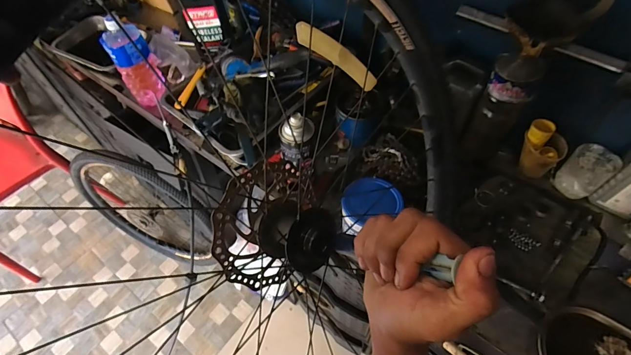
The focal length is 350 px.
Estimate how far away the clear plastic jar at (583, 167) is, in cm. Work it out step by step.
Edge pixels: (562, 194), (607, 149)
True size ≈ 12.2 cm
Apparent size = √((607 − 562)² + (194 − 149)²) = 64 px
Depth = focal length × true size ÷ apparent size = 350 × 12.2 ÷ 64 = 66.7 cm
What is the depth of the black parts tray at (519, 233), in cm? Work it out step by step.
Edge pixels: (465, 202), (587, 268)
True size ≈ 25.6 cm
Apparent size = √((587 − 465)² + (268 − 202)²) = 139 px
Depth = focal length × true size ÷ apparent size = 350 × 25.6 ÷ 139 = 64.5 cm
